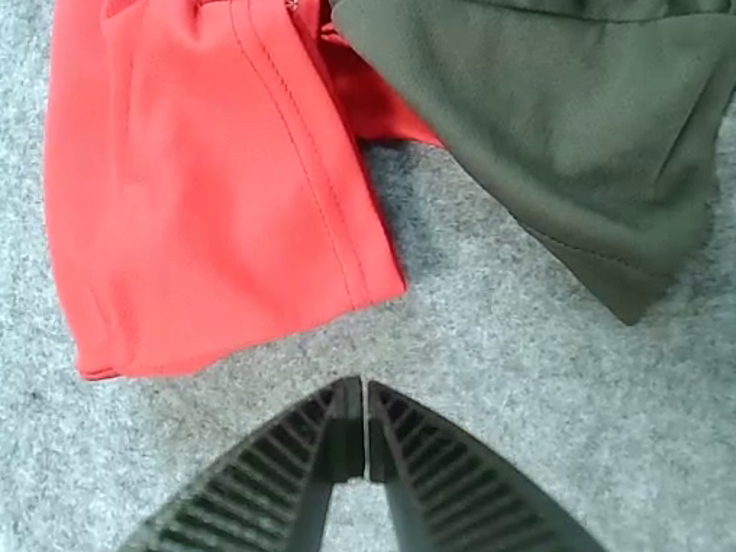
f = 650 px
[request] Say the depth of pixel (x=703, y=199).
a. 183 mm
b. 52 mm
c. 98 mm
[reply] a
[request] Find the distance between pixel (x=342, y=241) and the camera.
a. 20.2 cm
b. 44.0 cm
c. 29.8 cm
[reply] a
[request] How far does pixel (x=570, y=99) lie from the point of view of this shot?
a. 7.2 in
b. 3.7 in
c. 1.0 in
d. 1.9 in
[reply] a
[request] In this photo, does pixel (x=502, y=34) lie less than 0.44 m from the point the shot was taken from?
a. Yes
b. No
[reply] a
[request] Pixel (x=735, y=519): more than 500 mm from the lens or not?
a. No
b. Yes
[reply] a
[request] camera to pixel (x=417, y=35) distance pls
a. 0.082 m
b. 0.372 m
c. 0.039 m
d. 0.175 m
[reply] d
